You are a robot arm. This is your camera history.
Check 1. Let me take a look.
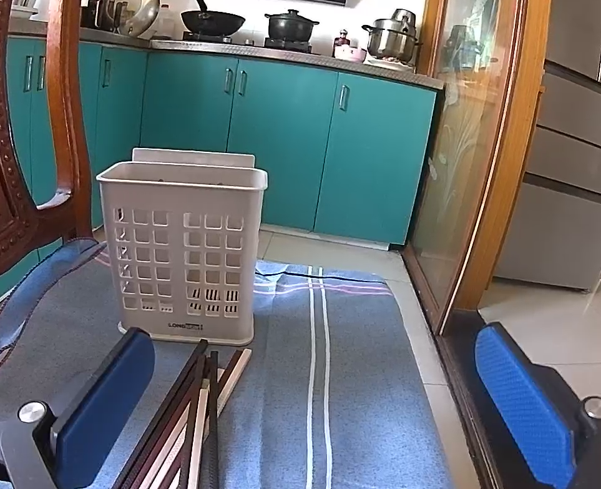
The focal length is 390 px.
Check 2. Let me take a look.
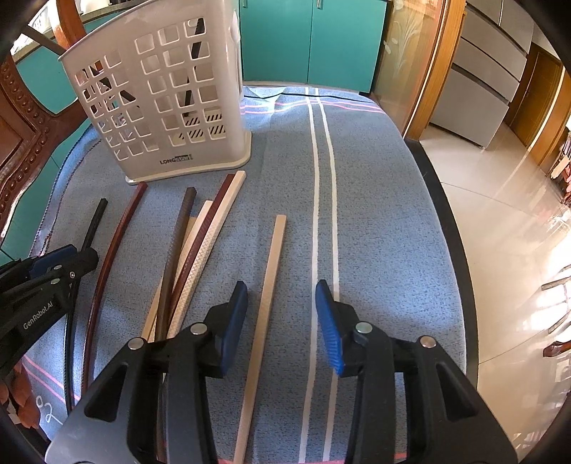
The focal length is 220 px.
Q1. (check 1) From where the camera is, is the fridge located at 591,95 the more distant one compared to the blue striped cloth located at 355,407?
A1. Yep.

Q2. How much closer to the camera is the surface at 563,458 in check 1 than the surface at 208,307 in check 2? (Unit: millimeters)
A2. 61 mm.

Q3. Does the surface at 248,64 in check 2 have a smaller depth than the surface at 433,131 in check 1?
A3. Yep.

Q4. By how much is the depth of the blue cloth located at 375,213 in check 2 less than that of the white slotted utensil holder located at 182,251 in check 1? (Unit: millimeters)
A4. 159 mm.

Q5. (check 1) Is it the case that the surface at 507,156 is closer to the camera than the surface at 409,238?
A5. Yep.

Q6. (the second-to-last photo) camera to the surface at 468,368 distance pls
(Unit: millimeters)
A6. 983 mm.

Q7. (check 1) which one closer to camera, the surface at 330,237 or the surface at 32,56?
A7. The surface at 32,56.

